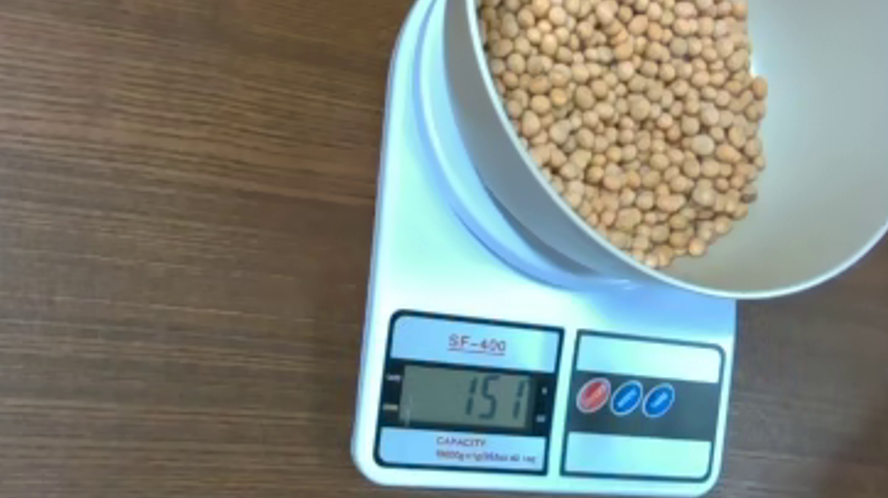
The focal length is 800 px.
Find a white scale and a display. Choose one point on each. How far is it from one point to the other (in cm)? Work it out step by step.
White scale: at (543, 369), depth ≈ 29.6 cm
Display: at (482, 398), depth ≈ 28.9 cm
Difference in the image plane ≈ 2.5 cm
Depth difference = 29.6 − 28.9 = 0.7 cm
Distance = √(difference in the image plane² + depth difference²) = √(2.5² + 0.7²) = 2.6 cm
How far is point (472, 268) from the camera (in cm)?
28.8
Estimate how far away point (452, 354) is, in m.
0.285
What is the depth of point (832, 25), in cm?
28.6
